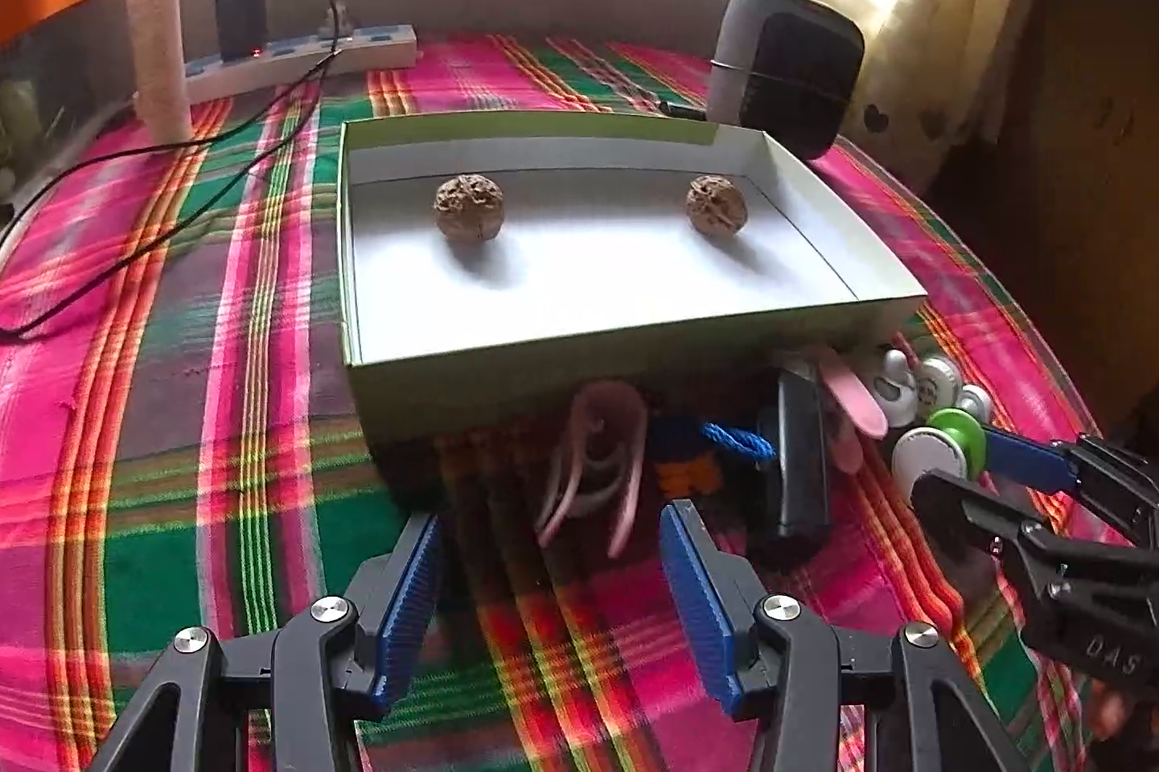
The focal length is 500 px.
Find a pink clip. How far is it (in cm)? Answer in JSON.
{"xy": [609, 411], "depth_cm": 14.0}
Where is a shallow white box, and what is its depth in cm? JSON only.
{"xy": [595, 277], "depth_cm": 19.3}
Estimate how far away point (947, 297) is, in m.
0.257
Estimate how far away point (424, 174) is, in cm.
21.8
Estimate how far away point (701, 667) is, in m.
0.079
